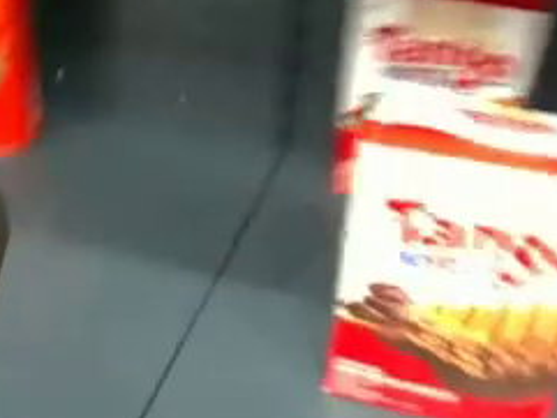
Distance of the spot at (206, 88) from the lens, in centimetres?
51.8
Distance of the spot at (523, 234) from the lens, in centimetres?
27.3
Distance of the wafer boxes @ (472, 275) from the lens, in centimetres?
28.8
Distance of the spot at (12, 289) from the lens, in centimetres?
39.0
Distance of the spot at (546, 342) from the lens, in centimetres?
29.6
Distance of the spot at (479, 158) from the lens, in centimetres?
26.6
